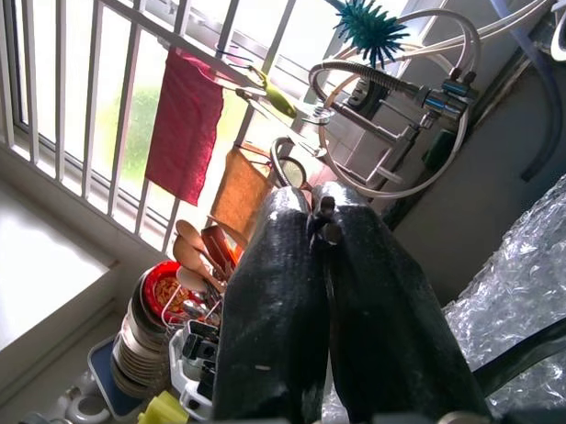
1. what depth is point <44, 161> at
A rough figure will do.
around 1270mm
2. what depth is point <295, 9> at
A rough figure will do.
around 653mm
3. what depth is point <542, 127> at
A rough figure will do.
around 490mm
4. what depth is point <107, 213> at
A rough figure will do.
around 1207mm
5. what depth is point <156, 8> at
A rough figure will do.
around 815mm
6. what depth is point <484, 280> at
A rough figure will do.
around 167mm
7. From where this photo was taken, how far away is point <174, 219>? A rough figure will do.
around 1053mm
